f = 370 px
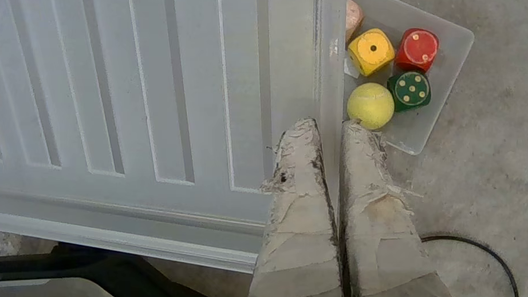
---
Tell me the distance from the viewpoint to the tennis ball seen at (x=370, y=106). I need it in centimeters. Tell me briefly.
49.1 cm or so.
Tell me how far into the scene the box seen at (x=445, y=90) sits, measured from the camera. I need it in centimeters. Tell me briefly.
Close to 46.4 cm.
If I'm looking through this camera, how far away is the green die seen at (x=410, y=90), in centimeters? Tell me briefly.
The green die seen at (x=410, y=90) sits about 48.7 cm away.
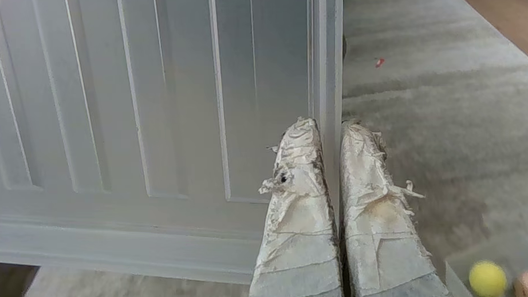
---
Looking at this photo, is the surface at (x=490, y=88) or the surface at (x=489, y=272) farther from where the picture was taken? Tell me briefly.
The surface at (x=490, y=88) is deeper.
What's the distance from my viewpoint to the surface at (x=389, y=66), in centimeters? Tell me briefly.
Estimated at 133.0 cm.
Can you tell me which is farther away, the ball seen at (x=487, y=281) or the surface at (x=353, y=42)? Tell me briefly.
The surface at (x=353, y=42) is further.
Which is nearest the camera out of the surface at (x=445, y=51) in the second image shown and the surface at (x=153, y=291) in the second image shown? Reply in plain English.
The surface at (x=153, y=291) in the second image shown, it seems.
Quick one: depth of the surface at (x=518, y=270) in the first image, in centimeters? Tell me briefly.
Looks like 51.4 cm.
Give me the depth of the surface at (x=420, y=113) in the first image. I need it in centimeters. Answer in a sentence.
The surface at (x=420, y=113) in the first image sits about 50.4 cm away.
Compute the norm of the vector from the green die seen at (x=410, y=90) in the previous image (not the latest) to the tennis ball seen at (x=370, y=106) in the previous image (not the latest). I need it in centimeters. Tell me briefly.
5.8 cm
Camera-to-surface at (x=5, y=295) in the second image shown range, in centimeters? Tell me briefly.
Around 88.2 cm.
